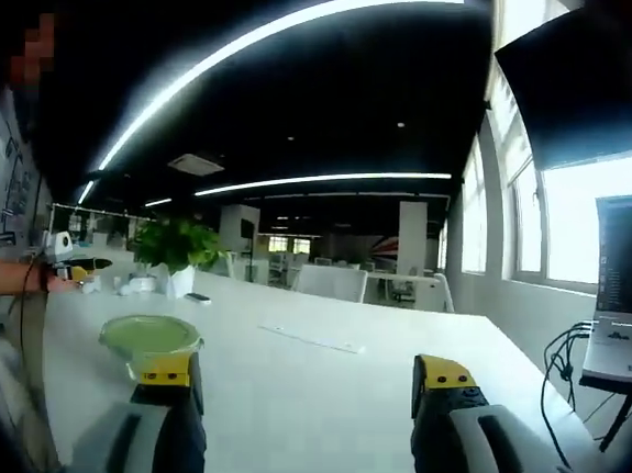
Operator: If I'm looking through this camera, how far away is the point at (430, 198)? Round it. Answer in a sentence.
Robot: Seen from the camera, the point at (430, 198) lies at a depth of 539 cm.
Operator: If I'm looking through this camera, how far away is the point at (244, 181)? Round it. Answer in a sentence.
Robot: Seen from the camera, the point at (244, 181) lies at a depth of 478 cm.
Operator: If I'm looking through this camera, how far away is the point at (306, 439)? Round it. Answer in a sentence.
Robot: Seen from the camera, the point at (306, 439) lies at a depth of 19 cm.
Operator: If I'm looking through this camera, how far away is the point at (324, 196)? Round it. Answer in a sentence.
Robot: Seen from the camera, the point at (324, 196) lies at a depth of 568 cm.
Operator: If I'm looking through this camera, how far away is the point at (500, 209)? Round it. Answer in a sentence.
Robot: Seen from the camera, the point at (500, 209) lies at a depth of 166 cm.
Operator: If I'm looking through this camera, how far away is the point at (218, 162)? Round it. Answer in a sentence.
Robot: Seen from the camera, the point at (218, 162) lies at a depth of 408 cm.
